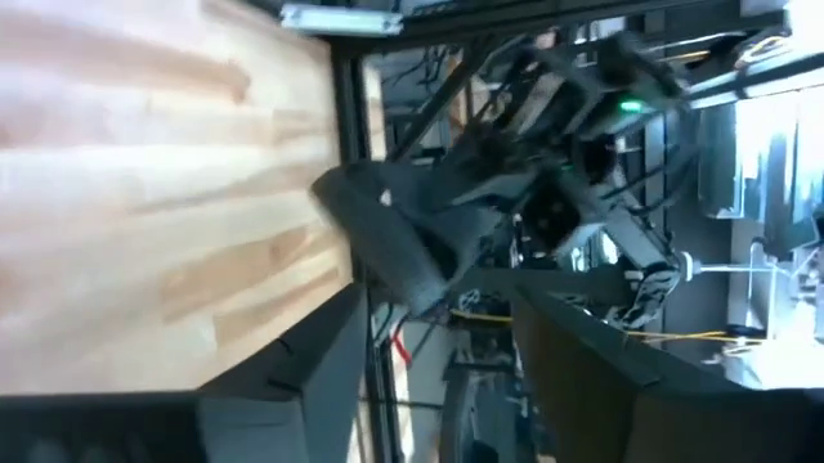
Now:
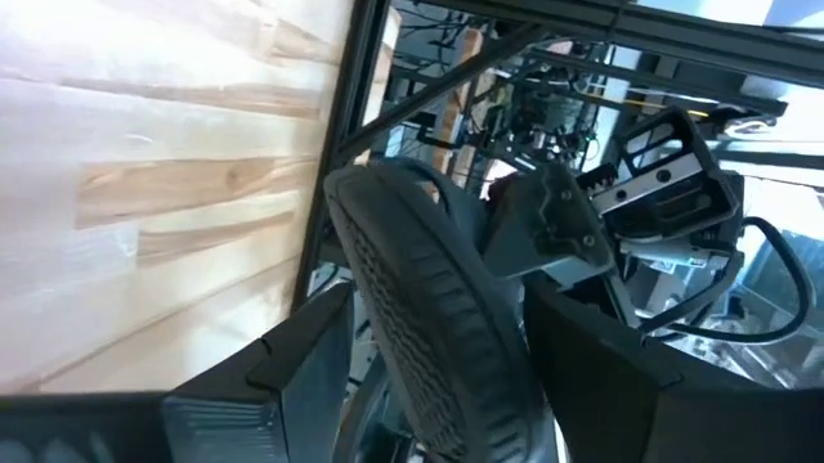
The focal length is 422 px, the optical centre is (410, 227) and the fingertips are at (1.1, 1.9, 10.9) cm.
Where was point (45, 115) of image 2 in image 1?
[120, 241]
